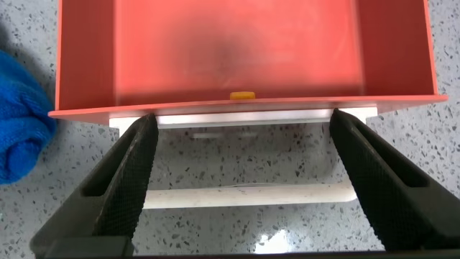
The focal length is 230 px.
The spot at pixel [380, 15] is 3 cm above the work surface.
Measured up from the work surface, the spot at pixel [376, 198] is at 9 cm.
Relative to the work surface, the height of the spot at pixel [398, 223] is 10 cm.
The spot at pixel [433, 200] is 10 cm above the work surface.
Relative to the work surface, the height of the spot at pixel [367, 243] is 0 cm.
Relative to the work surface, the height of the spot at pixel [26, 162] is 3 cm.
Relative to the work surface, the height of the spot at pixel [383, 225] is 9 cm.
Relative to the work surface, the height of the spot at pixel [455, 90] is 0 cm.
